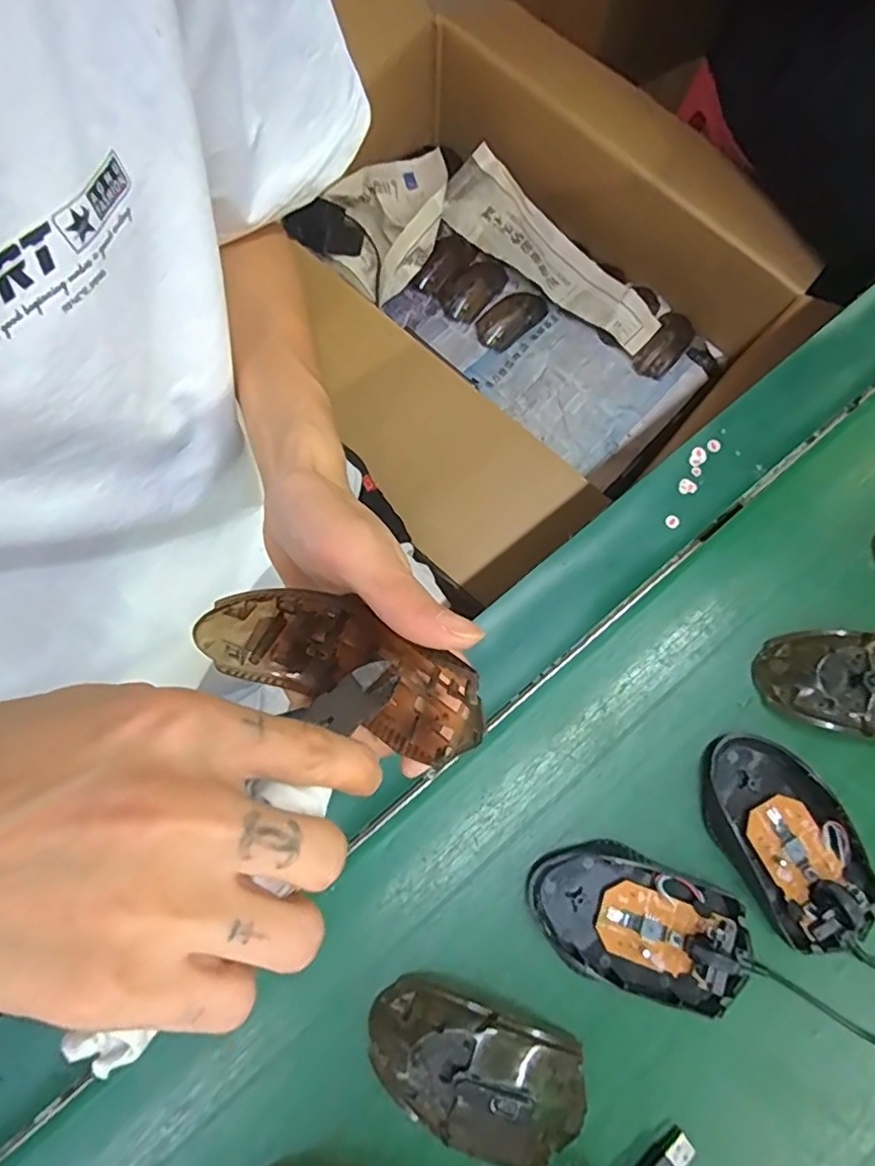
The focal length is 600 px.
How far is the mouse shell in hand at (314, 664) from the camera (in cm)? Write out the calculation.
Edges: (214, 604), (484, 725)
Physical span ≈ 11.6 cm
Span in pixels = √((484 − 214)² + (725 − 604)²) = 296 px
Depth = focal length × physical span / span in pixels = 600 × 11.6 / 296 = 23.5 cm
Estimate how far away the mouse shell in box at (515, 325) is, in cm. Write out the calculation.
Edges: (480, 343), (540, 295)
Physical span ≈ 10.9 cm
Span in pixels = √((540 − 480)² + (343 − 295)²) = 77 px
Depth = focal length × physical span / span in pixels = 600 × 10.9 / 77 = 84.9 cm
